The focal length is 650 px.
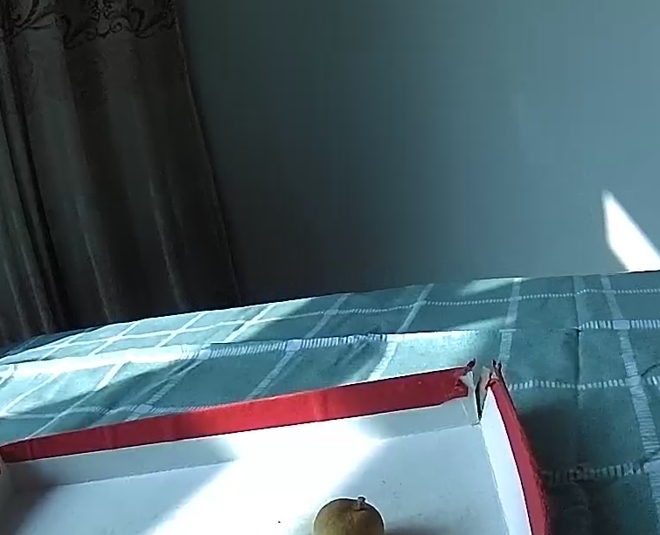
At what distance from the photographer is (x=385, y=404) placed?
14.35 inches

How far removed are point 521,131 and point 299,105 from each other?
0.470 m

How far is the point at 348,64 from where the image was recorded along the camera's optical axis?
4.139ft

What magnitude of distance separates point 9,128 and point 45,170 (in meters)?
0.111

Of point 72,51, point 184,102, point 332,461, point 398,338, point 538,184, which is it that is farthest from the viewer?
point 184,102

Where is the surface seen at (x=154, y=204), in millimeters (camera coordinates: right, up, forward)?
(-378, 145, 1380)

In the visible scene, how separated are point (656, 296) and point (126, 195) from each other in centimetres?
110.7

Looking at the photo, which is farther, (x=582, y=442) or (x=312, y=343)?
(x=312, y=343)

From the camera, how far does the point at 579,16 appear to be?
0.994 metres

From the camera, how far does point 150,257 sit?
1.387 meters

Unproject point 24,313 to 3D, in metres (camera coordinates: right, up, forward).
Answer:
(-0.538, -0.061, 1.065)

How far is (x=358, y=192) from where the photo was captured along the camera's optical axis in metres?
1.320

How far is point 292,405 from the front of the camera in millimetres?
371

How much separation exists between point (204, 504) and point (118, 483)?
0.250 ft

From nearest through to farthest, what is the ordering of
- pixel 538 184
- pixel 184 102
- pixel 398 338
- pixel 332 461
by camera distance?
pixel 332 461 < pixel 398 338 < pixel 538 184 < pixel 184 102

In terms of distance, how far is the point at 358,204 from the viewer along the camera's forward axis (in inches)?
52.15

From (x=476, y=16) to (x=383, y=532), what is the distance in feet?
3.384

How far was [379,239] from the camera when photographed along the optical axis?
51.90 inches

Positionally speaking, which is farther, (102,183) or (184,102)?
(184,102)

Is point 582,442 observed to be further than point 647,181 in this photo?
No

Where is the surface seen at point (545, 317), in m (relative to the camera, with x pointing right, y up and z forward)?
(0.182, -0.039, 0.532)

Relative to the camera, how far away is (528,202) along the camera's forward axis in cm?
112.9

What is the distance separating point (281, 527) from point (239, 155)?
1.230 meters
